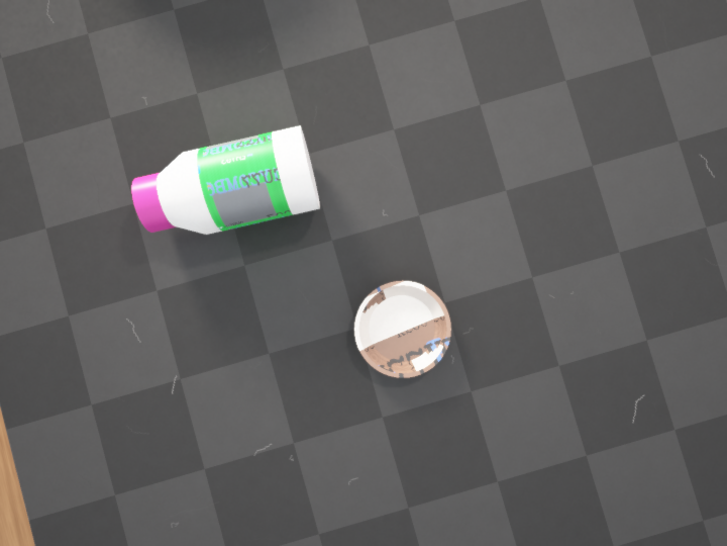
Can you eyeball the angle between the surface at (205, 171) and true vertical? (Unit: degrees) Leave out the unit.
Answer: 79
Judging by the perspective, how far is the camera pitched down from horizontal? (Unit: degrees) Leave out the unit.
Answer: 87
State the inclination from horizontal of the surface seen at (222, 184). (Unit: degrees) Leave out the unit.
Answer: 11
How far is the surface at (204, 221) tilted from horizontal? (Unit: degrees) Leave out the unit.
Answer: 57
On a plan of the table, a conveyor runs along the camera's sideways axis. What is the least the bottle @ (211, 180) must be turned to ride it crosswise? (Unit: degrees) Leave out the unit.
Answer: 79
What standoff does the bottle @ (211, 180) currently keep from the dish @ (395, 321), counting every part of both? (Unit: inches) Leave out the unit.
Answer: 2
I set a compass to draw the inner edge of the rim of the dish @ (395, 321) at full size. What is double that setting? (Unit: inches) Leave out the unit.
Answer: 2
